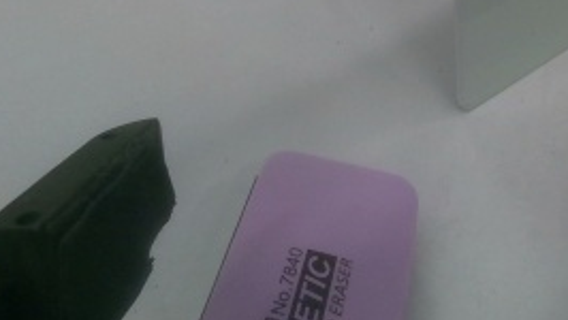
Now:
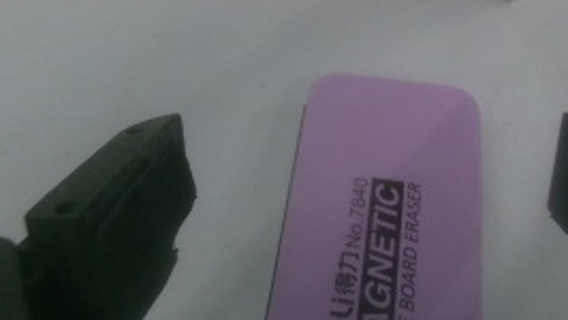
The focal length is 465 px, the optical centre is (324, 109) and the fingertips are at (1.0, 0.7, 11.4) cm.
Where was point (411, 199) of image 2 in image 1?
[341, 273]
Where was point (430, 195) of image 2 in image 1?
[360, 271]
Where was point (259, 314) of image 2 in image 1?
out of view
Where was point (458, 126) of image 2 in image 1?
[396, 212]
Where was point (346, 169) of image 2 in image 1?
[285, 238]
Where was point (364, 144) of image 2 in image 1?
[305, 216]
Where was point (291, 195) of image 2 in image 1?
[228, 255]
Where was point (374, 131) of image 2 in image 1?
[317, 205]
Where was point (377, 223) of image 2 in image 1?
[304, 292]
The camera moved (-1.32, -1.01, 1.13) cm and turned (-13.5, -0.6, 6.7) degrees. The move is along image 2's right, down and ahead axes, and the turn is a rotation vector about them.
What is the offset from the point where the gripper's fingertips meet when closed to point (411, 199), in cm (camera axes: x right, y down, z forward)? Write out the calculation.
Same point in image 1: (341, 273)
Lens distortion: small
With the camera's turn undone = (341, 273) rotated by (13.5, 0.6, -6.7) degrees = (357, 154)
Disparity in x = 357 - 411 = -54 px
Pixels from centre = 357 - 324 = 33 px
Depth = (focal length * move right - pixels from centre * move ahead) / disparity = (465 * (-1.32) - 33 * 1.13) / (-54) = (-613.8 - 37.29) / (-54) = -651.09 / (-54) = 12.1 cm
Right of the camera = (x - centre x) * depth / focal length = (411 - 324) * 12.1 / 465 = 2.3 cm
Down from the camera = (y - centre y) * depth / focal length = (199 - 109) * 12.1 / 465 = 2.3 cm
From the fingertips = (right, down, depth) - fingertips = (2.3, 2.3, 12.1) - (1.0, 0.7, 11.4) = (1.3, 1.6, 0.7) cm
Between the fingers? maybe
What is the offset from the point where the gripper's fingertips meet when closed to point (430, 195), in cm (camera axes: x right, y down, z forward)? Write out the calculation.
Same point in image 1: (360, 271)
Lens distortion: small
With the camera's turn undone = (360, 271) rotated by (13.5, 0.6, -6.7) degrees = (375, 151)
Disparity in x = 375 - 430 = -55 px
Pixels from centre = 375 - 324 = 51 px
Depth = (focal length * move right - pixels from centre * move ahead) / disparity = (465 * (-1.32) - 51 * 1.13) / (-55) = (-613.8 - 57.63) / (-55) = -671.43 / (-55) = 12.2 cm
Right of the camera = (x - centre x) * depth / focal length = (430 - 324) * 12.2 / 465 = 2.8 cm
Down from the camera = (y - centre y) * depth / focal length = (195 - 109) * 12.2 / 465 = 2.3 cm
From the fingertips = (right, down, depth) - fingertips = (2.8, 2.3, 12.2) - (1.0, 0.7, 11.4) = (1.8, 1.6, 0.8) cm
Between the fingers? maybe
